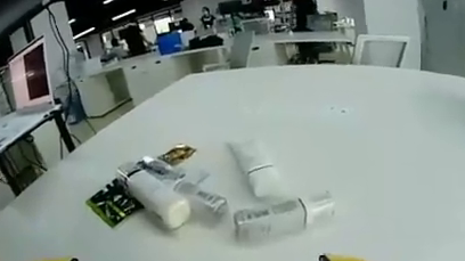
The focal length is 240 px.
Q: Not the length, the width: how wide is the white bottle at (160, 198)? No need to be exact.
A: About 4 cm.
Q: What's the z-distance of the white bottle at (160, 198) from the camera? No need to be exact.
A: About 31 cm.
